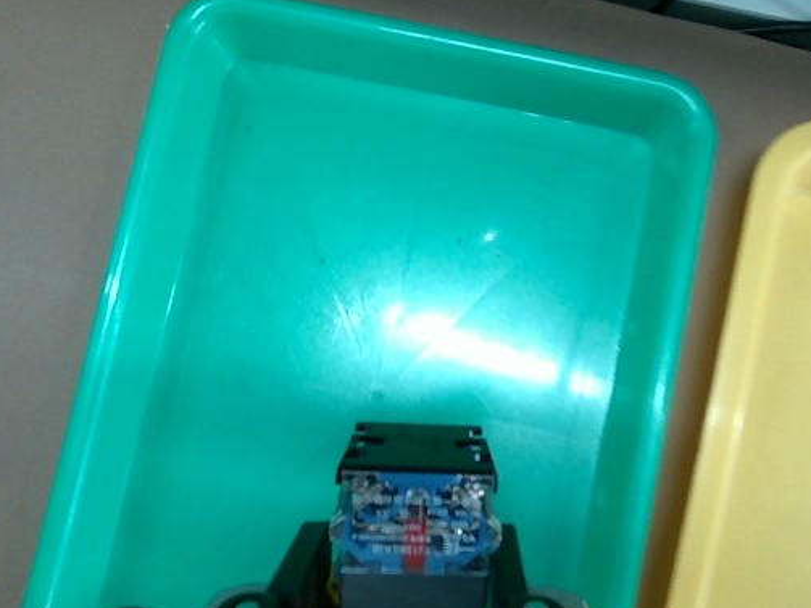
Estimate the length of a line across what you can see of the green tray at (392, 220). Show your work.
True size ≈ 24.8 cm
Opposite edges: (96, 321), (663, 427)
Size in the image = √((663 - 96)² + (427 - 321)²) = 577 px
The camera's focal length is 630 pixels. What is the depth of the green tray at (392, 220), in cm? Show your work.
Depth = focal length · true size / size in the image = 630 · 24.8 / 577 = 27.1 cm
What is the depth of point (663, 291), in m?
0.277
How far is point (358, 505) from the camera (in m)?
0.146
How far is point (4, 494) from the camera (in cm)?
28.6
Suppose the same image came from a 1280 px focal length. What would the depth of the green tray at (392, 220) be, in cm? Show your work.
Depth = focal length · true size / size in the image = 1280 · 24.8 / 577 = 55.0 cm
